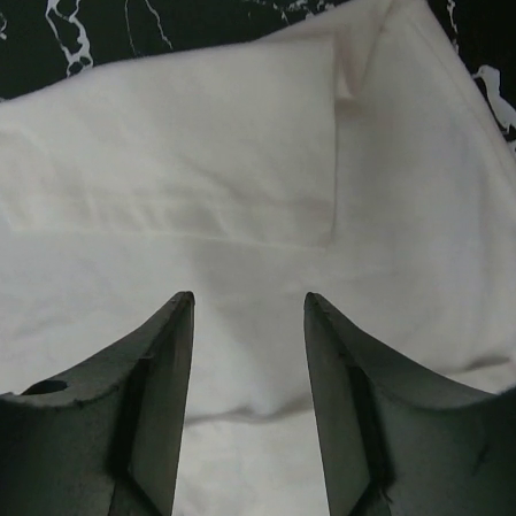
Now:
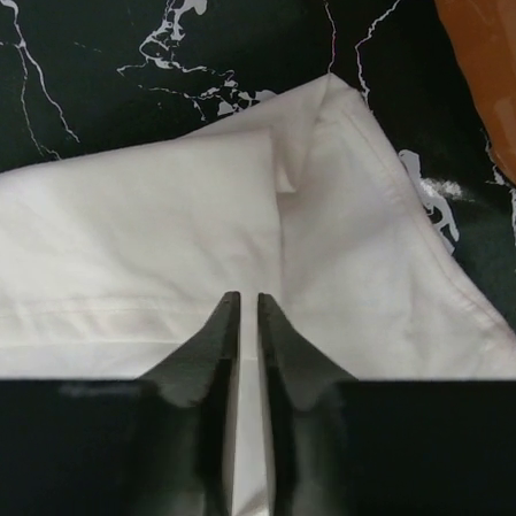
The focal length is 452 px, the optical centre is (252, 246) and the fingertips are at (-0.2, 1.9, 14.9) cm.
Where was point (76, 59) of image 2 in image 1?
out of view
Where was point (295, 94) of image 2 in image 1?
[362, 2]
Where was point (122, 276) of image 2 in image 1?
[181, 172]
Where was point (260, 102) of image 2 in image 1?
[328, 10]
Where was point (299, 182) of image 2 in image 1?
[359, 89]
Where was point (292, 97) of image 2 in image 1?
[358, 5]
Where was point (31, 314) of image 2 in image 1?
[98, 203]
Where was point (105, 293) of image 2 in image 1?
[164, 188]
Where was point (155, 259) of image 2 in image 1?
[218, 157]
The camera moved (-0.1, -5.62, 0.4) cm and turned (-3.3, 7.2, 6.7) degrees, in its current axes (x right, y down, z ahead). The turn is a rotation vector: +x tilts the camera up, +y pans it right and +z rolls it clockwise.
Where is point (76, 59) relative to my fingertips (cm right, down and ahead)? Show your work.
Same point in image 1: out of view, so can't triangulate
Estimated depth ≈ 19.6 cm
Right of the camera = (x - centre x) * depth / focal length = (76 - 252) * 19.6 / 452 = -7.6 cm
Down from the camera = (y - centre y) * depth / focal length = (59 - 246) * 19.6 / 452 = -8.1 cm
From the fingertips = (right, down, depth) - fingertips = (-7.6, -8.1, 19.6) - (-0.2, 1.9, 14.9) = (-7.4, -10.0, 4.7) cm
Would closing now pinch that exact spot? no
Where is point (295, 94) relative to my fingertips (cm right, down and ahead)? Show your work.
Same point in image 1: (362, 2)
Lens distortion: small
With the camera's turn undone = (362, 2) rotated by (3.3, -7.2, -6.7) degrees = (275, -36)
Parallax in y = -36 - 94 = -130 px
Pixels from centre = -36 - 246 = -282 px
Depth = (focal length * move down - pixels from centre * move ahead) / parallax = (452 * (-5.62) - (-282) * 0.4) / (-130) = (-2540.24 - (-112.8)) / (-130) = -2427.44 / (-130) = 18.7 cm
Right of the camera = (x - centre x) * depth / focal length = (295 - 252) * 18.7 / 452 = 1.8 cm
Down from the camera = (y - centre y) * depth / focal length = (94 - 246) * 18.7 / 452 = -6.3 cm
From the fingertips = (right, down, depth) - fingertips = (1.8, -6.3, 18.7) - (-0.2, 1.9, 14.9) = (2.0, -8.2, 3.8) cm
Would closing now pinch that exact spot? no
